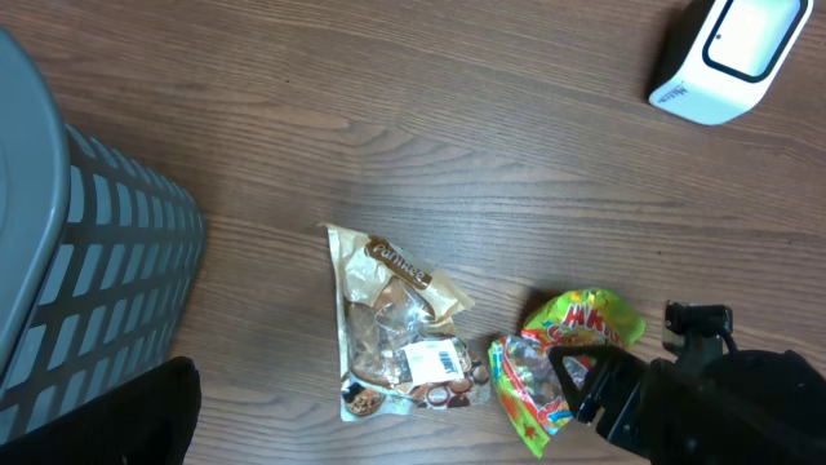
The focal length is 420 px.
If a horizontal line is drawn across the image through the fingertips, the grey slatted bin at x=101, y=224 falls above it.
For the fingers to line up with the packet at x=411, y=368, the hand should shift 0.4cm left.
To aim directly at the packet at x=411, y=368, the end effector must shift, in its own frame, down.
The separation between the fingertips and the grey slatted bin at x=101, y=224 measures 19.9cm.
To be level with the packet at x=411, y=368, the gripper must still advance 22.5cm.
